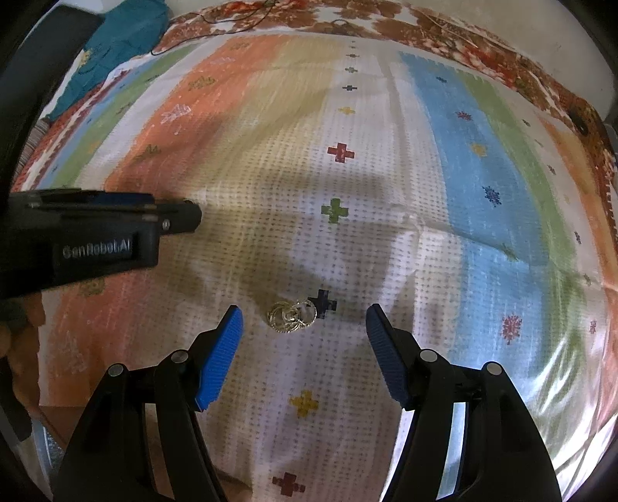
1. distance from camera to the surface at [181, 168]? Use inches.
6.5 inches
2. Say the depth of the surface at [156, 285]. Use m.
0.132 meters
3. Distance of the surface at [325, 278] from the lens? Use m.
0.130 meters
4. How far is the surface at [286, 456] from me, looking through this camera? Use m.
0.092 meters
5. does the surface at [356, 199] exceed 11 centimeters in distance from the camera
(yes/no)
yes
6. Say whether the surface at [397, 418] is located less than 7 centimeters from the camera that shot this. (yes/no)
no
